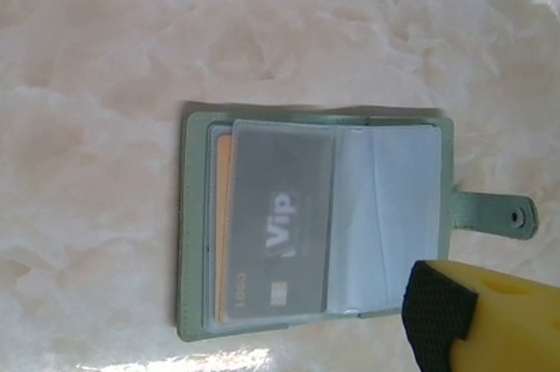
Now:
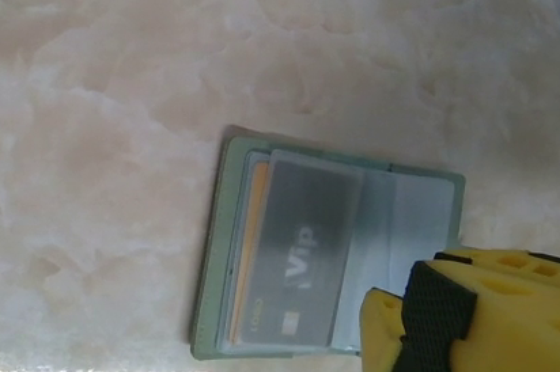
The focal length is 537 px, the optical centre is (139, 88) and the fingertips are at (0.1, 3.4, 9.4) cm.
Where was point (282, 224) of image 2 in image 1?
[254, 195]
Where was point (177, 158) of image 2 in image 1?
[136, 142]
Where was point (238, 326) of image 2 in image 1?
[223, 303]
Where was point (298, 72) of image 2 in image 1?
[254, 38]
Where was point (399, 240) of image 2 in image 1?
[387, 195]
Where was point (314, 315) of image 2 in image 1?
[304, 283]
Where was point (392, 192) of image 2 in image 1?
[371, 146]
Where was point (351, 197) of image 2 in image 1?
[326, 158]
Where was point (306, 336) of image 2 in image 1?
[298, 304]
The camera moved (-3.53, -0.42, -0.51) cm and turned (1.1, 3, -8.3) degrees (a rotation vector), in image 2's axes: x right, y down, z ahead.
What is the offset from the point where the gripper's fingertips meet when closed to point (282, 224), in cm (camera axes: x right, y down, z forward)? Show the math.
In image 1: (254, 195)
Lens distortion: small
Without the rotation = (254, 195) rotated by (-1.1, -3, 8.3) degrees = (208, 218)
Shift in x = 208 - 282 = -74 px
Pixels from centre = 208 - 139 = 69 px
Depth = (focal length * move right - pixels from centre * move ahead) / shift = (537 * (-3.53) - 69 * (-0.51)) / (-74) = (-1895.61 - (-35.19)) / (-74) = -1860.42 / (-74) = 25.1 cm
Right of the camera = (x - centre x) * depth / focal length = (282 - 139) * 25.1 / 537 = 6.7 cm
Down from the camera = (y - centre y) * depth / focal length = (224 - 88) * 25.1 / 537 = 6.4 cm
Offset = (right, down, depth) - fingertips = (6.7, 6.4, 25.1) - (0.1, 3.4, 9.4) = (6.6, 3.0, 15.7) cm
Between the fingers? no
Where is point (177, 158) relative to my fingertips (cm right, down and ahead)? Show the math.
In image 1: (136, 142)
Lens distortion: small
Without the rotation = (136, 142) rotated by (-1.1, -3, 8.3) degrees = (99, 149)
Shift in x = 99 - 177 = -78 px
Pixels from centre = 99 - 139 = -40 px
Depth = (focal length * move right - pixels from centre * move ahead) / shift = (537 * (-3.53) - (-40) * (-0.51)) / (-78) = (-1895.61 - 20.4) / (-78) = -1916.01 / (-78) = 24.6 cm
Right of the camera = (x - centre x) * depth / focal length = (177 - 139) * 24.6 / 537 = 1.7 cm
Down from the camera = (y - centre y) * depth / focal length = (158 - 88) * 24.6 / 537 = 3.2 cm
Offset = (right, down, depth) - fingertips = (1.7, 3.2, 24.6) - (0.1, 3.4, 9.4) = (1.6, -0.2, 15.2) cm
Between the fingers? no
